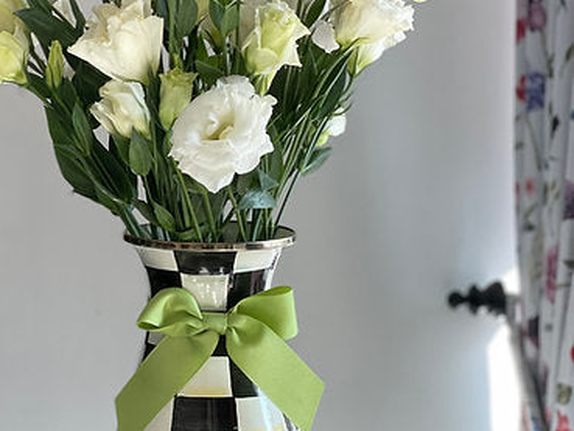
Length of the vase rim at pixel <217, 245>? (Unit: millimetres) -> approx. 124 millimetres
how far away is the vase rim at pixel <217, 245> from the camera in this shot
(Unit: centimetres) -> approx. 130.3 centimetres
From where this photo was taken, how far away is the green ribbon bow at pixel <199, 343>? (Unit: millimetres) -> approx. 1305 millimetres
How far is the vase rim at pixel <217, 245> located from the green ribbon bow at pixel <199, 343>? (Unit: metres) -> approx. 0.073 metres
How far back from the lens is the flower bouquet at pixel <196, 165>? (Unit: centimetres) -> approx. 120.6 centimetres
